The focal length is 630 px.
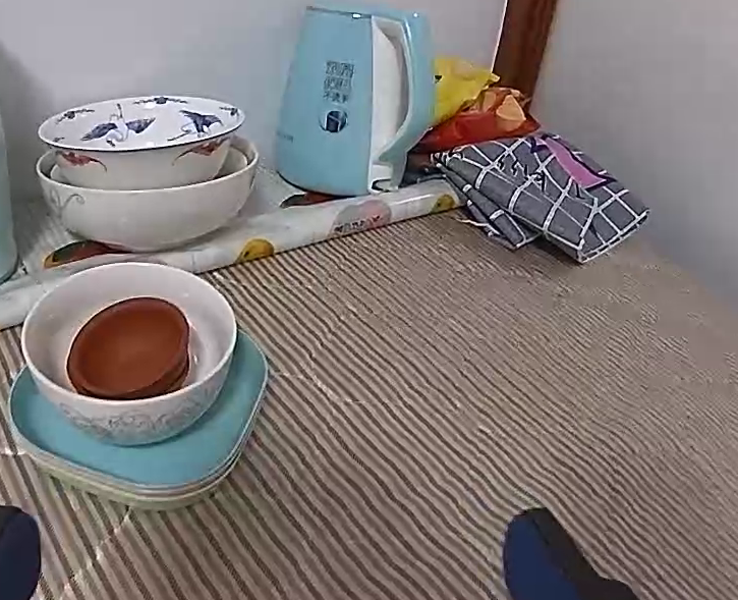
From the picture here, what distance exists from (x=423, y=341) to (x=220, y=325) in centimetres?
19.7

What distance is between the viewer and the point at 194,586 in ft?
0.953

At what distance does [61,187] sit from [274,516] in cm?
29.6

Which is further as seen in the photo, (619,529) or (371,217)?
(371,217)

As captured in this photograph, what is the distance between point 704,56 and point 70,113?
819 millimetres

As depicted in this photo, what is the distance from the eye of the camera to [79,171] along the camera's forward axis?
44.9cm

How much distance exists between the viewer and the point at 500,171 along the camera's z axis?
709 millimetres

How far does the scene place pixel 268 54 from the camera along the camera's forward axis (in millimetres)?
672

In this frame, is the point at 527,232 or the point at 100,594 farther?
the point at 527,232

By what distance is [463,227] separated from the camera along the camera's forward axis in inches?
27.17

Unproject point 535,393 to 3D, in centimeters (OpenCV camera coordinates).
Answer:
(13.4, 7.2, 48.4)

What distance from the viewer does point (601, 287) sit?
0.651m

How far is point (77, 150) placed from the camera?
1.390ft

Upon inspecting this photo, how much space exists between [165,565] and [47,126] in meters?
0.392

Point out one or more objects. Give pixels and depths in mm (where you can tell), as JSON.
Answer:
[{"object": "kettle", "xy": [352, 105], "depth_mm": 615}, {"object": "rolled fruit-print mat", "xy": [279, 239], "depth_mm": 549}, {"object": "blue-patterned bowl", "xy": [139, 135]}, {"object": "larger white bowl", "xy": [150, 207], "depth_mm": 447}, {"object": "folded checked cloth", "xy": [546, 192]}, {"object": "table", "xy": [383, 451], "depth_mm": 400}]

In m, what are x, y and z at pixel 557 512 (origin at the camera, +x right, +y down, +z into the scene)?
(0.128, 0.137, 0.386)

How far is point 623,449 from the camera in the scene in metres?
0.448

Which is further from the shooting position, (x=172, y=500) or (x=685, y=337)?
(x=685, y=337)
